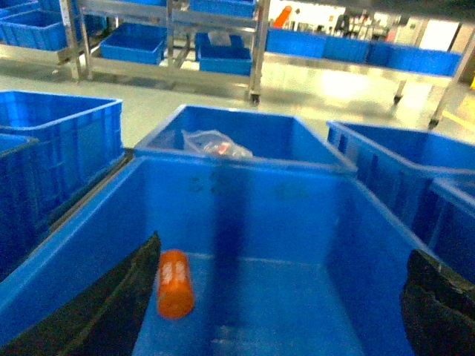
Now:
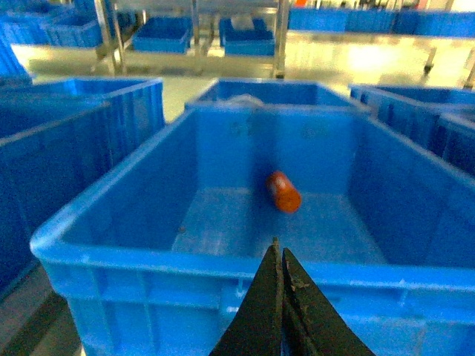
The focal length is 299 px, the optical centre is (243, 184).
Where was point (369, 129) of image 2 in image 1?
[356, 198]
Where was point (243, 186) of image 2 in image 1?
[204, 251]
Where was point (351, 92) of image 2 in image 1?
[329, 130]
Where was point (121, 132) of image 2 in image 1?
[57, 170]
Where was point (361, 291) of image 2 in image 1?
out of view
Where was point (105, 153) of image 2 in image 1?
[27, 204]
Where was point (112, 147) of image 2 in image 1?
[40, 193]
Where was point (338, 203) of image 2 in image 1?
[315, 278]
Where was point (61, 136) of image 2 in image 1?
out of view
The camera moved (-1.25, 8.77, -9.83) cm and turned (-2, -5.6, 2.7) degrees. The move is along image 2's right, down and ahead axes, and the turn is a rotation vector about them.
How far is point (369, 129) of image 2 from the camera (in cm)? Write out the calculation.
Same point in image 1: (356, 198)
Lens distortion: small
Without the rotation = (356, 198) rotated by (2, 5.6, -2.7) degrees = (391, 182)
Parallax in y = 182 - 129 = 53 px
Pixels from centre = 182 - 184 = -2 px
Depth = (focal length * move down - pixels from centre * move ahead) / parallax = (299 * 8.77 - (-2) * (-9.83)) / 53 = (2622.23 - 19.66) / 53 = 2602.57 / 53 = 49.1 cm
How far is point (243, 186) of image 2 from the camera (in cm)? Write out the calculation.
Same point in image 1: (204, 251)
Lens distortion: small
Without the rotation = (204, 251) rotated by (2, 5.6, -2.7) degrees = (237, 241)
Parallax in y = 241 - 186 = 55 px
Pixels from centre = 241 - 184 = 57 px
Depth = (focal length * move down - pixels from centre * move ahead) / parallax = (299 * 8.77 - 57 * (-9.83)) / 55 = (2622.23 - (-560.31)) / 55 = 3182.54 / 55 = 57.9 cm
